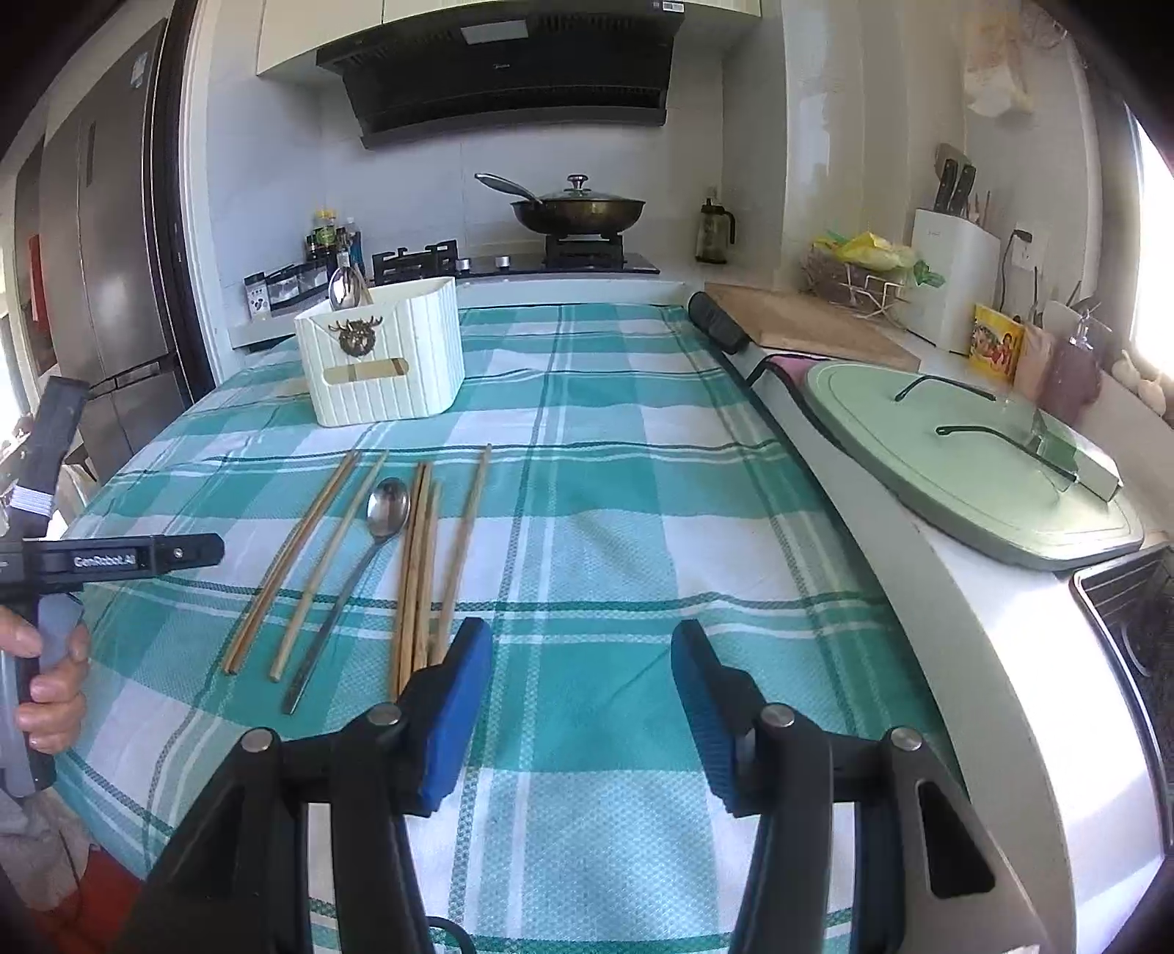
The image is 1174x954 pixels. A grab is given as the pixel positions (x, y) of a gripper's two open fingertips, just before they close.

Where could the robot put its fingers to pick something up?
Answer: [[361, 510], [425, 512]]

